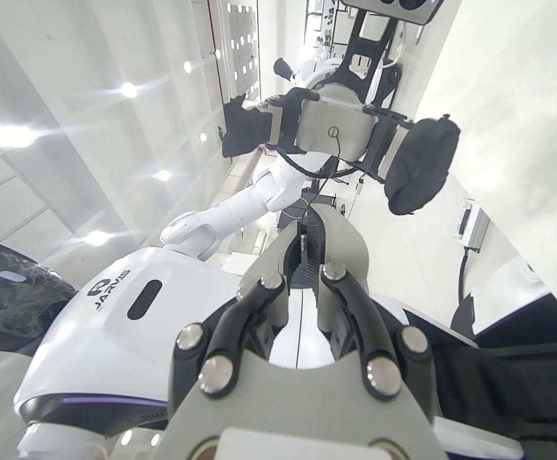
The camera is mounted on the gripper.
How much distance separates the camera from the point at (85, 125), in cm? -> The point at (85, 125) sits about 414.1 centimetres away.
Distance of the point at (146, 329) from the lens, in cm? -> I'd say 38.0 centimetres.
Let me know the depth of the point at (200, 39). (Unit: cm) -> 576.0 centimetres from the camera.
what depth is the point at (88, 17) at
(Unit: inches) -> 149.6 inches or so.
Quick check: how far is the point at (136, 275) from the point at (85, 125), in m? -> Best guess: 5.158 metres.
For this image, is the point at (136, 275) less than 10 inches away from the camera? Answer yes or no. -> no
